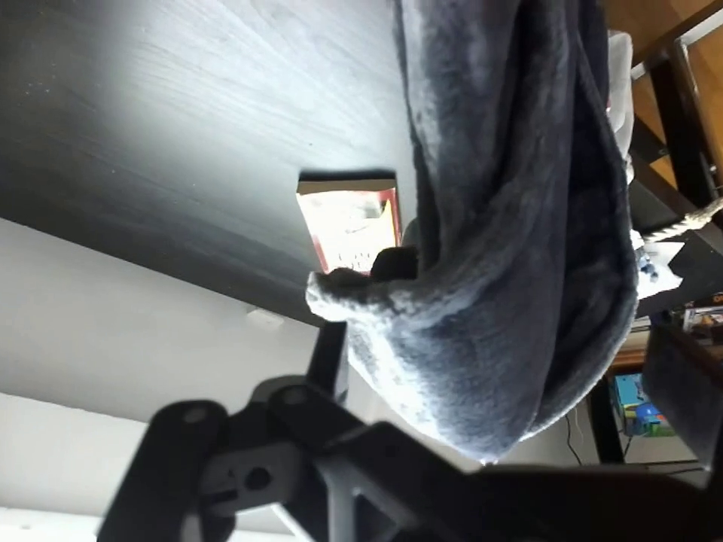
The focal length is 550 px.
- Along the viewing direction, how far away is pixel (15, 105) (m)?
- 0.532 meters, roughly.
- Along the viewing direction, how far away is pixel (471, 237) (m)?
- 0.147 meters, roughly.
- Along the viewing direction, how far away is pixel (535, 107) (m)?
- 0.157 meters, roughly.
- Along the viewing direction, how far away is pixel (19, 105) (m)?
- 0.533 meters, roughly.
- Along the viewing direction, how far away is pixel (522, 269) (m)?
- 0.155 meters, roughly.
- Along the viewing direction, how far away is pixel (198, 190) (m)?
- 0.620 meters, roughly.
